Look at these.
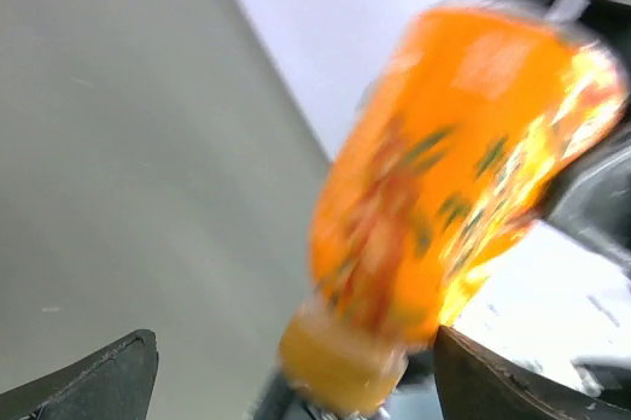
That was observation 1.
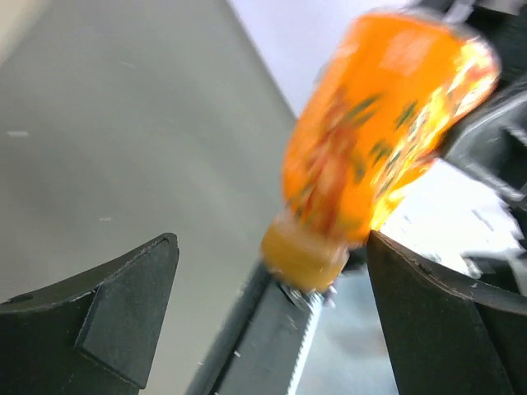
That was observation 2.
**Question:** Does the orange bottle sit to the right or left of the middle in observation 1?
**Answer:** Right

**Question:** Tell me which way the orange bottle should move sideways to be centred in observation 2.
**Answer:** Left

